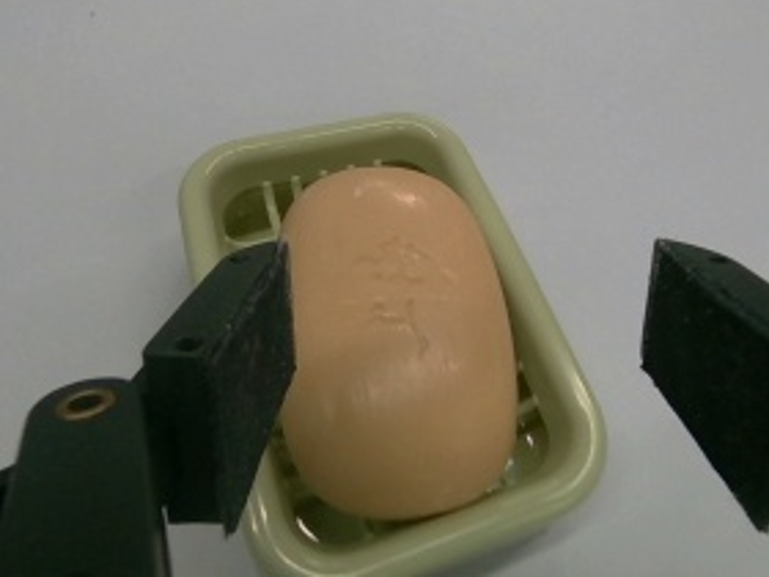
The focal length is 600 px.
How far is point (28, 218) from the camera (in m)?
0.19
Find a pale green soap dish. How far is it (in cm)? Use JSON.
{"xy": [245, 179], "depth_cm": 17.4}
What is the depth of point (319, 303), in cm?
13.7
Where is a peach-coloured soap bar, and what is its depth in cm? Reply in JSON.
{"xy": [399, 402], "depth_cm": 12.5}
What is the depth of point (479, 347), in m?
0.14
